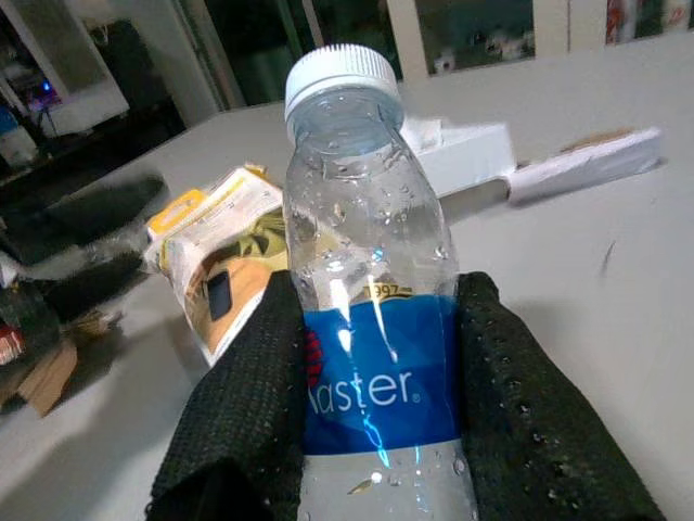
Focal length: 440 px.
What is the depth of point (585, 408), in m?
0.061
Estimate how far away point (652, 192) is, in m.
0.250
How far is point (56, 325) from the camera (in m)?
0.181
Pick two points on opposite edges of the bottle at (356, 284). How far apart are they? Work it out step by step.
Actual size ~ 3.2 cm
Edges: (295, 287), (457, 280)
Size in pixels = sqrt((457 - 295)**2 + (287 - 280)**2) = 162 px
